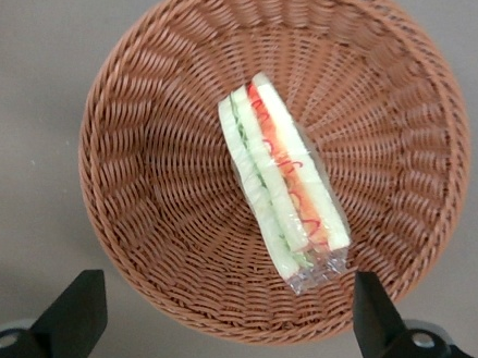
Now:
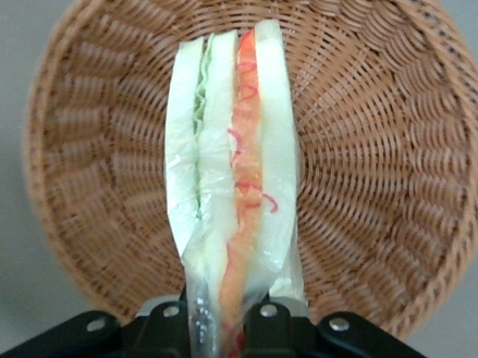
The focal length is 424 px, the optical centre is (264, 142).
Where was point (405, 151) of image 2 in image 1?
[391, 117]
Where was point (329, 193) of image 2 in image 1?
[341, 167]
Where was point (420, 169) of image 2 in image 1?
[407, 126]
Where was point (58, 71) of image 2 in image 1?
[99, 131]
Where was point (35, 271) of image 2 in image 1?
[109, 312]
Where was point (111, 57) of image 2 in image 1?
[135, 108]
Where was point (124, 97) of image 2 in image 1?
[151, 138]
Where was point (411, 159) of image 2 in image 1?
[397, 121]
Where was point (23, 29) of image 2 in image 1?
[48, 107]
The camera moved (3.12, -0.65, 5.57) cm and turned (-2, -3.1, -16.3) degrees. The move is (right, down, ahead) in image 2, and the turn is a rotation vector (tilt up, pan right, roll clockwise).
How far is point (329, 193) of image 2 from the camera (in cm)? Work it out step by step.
In image 1: (341, 167)
Lens distortion: small
Without the rotation = (341, 167) rotated by (2, 3.1, 16.3) degrees = (356, 177)
Shift in x = 356 - 329 = 27 px
Pixels from centre = 356 - 264 = 92 px
Depth = (focal length × move right - pixels from centre × move ahead) / shift = (424 × 3.12 - 92 × 5.57) / 27 = (1322.88 - 512.44) / 27 = 810.44 / 27 = 30.0 cm
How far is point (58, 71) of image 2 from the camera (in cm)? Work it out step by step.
In image 1: (99, 131)
Lens distortion: small
Without the rotation = (99, 131) rotated by (2, 3.1, 16.3) degrees = (136, 75)
Shift in x = 136 - 58 = 78 px
Pixels from centre = 136 - 264 = -128 px
Depth = (focal length × move right - pixels from centre × move ahead) / shift = (424 × 3.12 - (-128) × 5.57) / 78 = (1322.88 - (-712.96)) / 78 = 2035.84 / 78 = 26.1 cm
